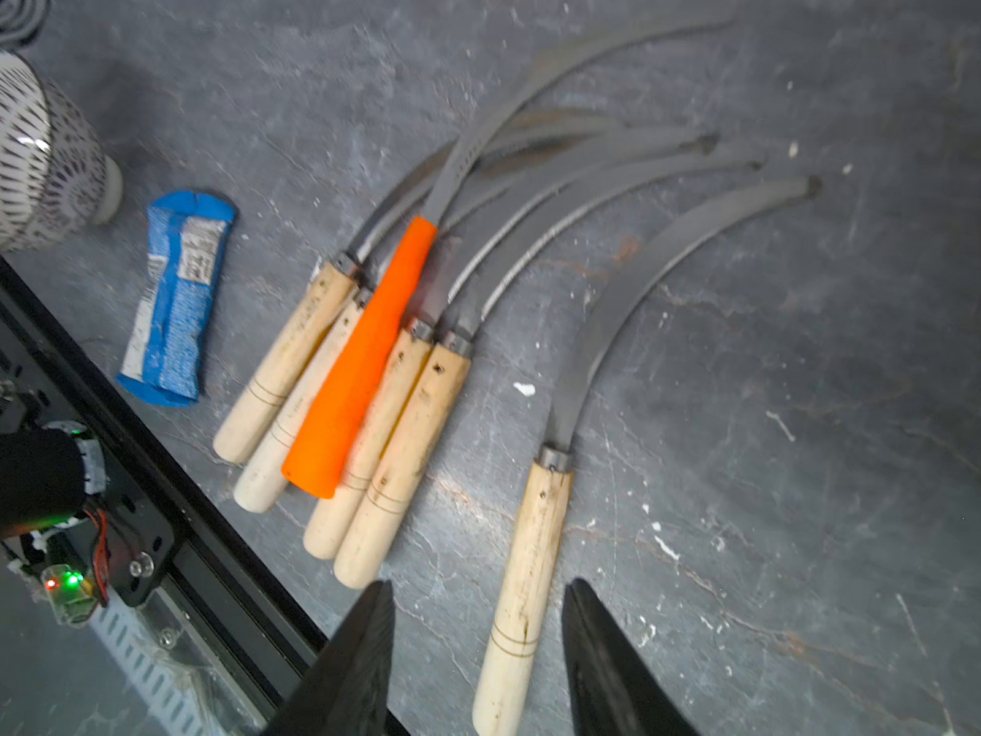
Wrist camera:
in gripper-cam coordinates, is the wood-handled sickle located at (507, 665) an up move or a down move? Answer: Down
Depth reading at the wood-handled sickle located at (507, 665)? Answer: Around 19.5 cm
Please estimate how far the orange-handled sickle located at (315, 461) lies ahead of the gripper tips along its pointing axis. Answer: Around 10.2 cm
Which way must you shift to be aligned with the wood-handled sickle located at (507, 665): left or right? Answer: Right
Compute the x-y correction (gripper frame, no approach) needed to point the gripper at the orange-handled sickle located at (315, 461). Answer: Left 8.3 cm, down 4.3 cm
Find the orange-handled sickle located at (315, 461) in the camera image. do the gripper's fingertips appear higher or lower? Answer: Lower
